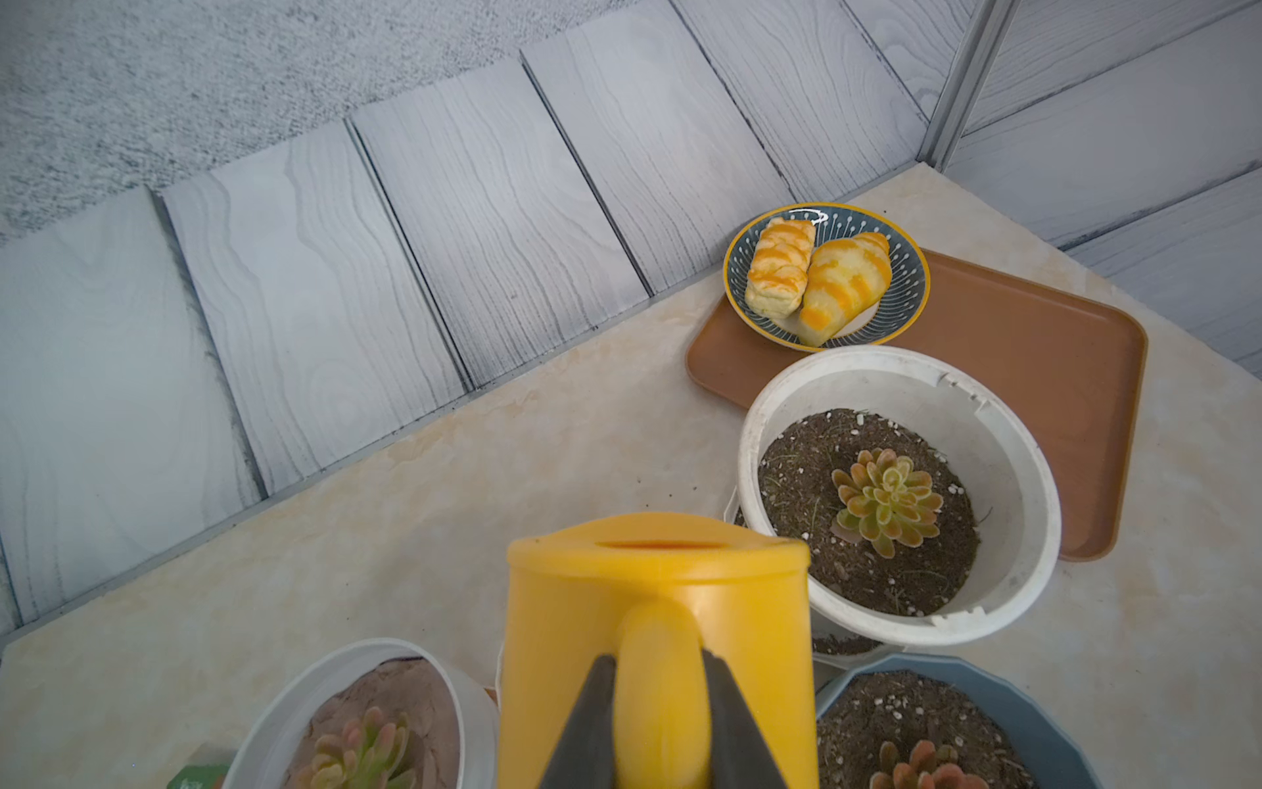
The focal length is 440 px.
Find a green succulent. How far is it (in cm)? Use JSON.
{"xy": [891, 507], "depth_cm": 26.4}
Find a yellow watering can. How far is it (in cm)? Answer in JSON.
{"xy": [659, 686], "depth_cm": 6.3}
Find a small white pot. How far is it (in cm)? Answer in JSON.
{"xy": [891, 382], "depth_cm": 28.8}
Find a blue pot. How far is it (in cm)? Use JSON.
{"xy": [1053, 760], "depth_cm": 20.3}
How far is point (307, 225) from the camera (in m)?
0.329
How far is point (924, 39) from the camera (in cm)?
47.5
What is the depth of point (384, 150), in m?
0.325
